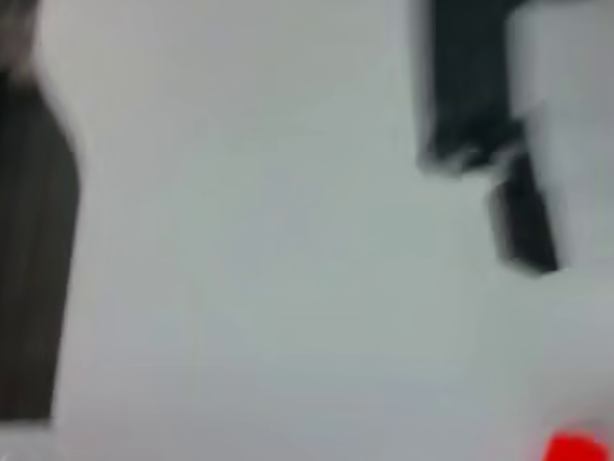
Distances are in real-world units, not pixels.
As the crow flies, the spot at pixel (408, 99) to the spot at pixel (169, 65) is 8.4cm.
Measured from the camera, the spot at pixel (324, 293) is 31.4cm away.
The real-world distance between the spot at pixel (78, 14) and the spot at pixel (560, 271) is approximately 19.1cm.
